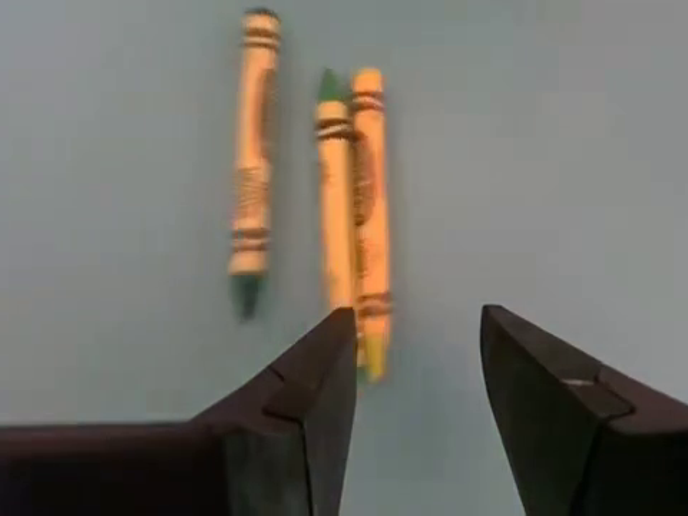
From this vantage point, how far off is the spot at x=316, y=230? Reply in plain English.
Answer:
The estimated depth of the spot at x=316, y=230 from the camera is 139 millimeters.
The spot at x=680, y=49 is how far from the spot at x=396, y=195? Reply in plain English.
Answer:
The distance of the spot at x=396, y=195 from the spot at x=680, y=49 is about 127 millimeters.
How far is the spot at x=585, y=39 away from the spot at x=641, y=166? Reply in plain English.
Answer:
The direct distance between the spot at x=585, y=39 and the spot at x=641, y=166 works out to 50 millimeters.
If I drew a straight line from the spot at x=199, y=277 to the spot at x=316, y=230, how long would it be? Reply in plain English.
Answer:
The distance of the spot at x=199, y=277 from the spot at x=316, y=230 is about 36 millimeters.
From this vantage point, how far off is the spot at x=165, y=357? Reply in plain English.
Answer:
From the viewpoint of this photo, the spot at x=165, y=357 is 129 millimeters away.
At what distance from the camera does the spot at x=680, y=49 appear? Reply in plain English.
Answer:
From the viewpoint of this photo, the spot at x=680, y=49 is 165 millimeters away.
